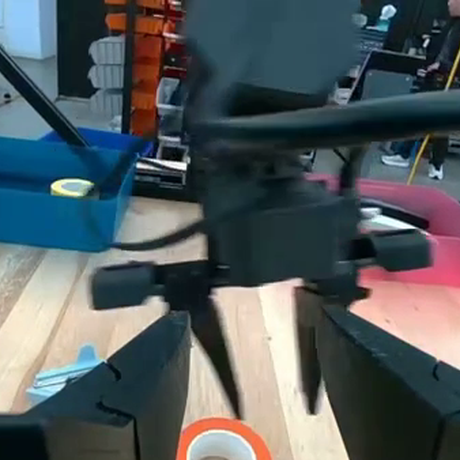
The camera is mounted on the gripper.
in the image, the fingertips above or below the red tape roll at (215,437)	above
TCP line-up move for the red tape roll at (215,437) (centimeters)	left: 0.8 / down: 16.0
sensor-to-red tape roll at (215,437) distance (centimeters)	28.5
